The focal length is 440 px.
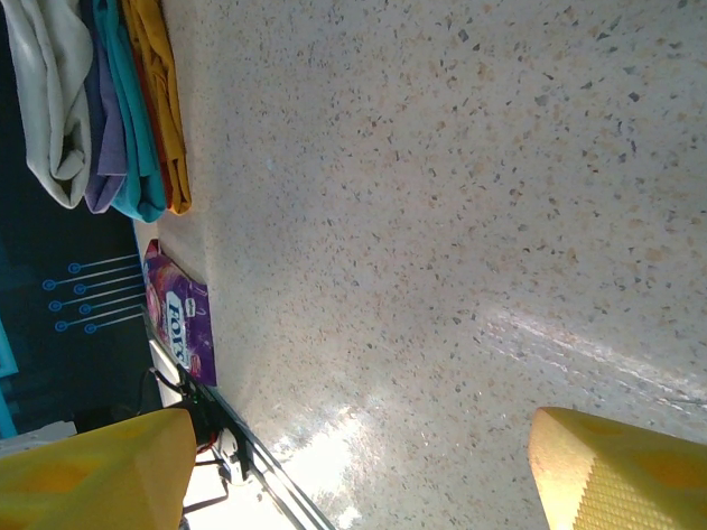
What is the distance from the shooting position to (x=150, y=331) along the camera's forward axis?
0.747 meters

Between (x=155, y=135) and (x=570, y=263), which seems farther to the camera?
(x=155, y=135)

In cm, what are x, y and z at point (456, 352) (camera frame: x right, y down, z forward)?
(4.6, 3.9, 19.7)

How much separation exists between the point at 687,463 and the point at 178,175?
1.408 ft

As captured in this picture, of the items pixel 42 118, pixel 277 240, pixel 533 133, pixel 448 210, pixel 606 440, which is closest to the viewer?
pixel 606 440

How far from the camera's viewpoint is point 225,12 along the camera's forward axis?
11.50 inches

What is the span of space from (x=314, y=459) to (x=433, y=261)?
0.229 meters

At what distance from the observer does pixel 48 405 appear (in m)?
0.718

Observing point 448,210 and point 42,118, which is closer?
point 448,210

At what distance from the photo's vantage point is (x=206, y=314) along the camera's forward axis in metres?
0.473

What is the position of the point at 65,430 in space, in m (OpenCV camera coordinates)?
(-0.308, 0.178, 0.464)

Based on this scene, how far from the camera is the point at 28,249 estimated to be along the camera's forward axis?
64.8cm

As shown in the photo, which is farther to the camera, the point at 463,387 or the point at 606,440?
the point at 463,387

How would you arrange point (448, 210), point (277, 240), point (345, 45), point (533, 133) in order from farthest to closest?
point (277, 240) > point (345, 45) > point (448, 210) > point (533, 133)

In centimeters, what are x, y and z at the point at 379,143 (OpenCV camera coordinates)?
(1.2, -5.7, 20.5)

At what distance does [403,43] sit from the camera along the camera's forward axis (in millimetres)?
179

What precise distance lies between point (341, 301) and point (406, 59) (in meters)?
0.138

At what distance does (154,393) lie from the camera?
2.718ft

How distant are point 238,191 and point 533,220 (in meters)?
0.246

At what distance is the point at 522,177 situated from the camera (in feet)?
0.500

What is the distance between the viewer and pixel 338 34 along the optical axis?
20.9 centimetres

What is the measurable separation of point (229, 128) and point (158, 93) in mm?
113

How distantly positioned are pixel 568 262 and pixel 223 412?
0.460 m
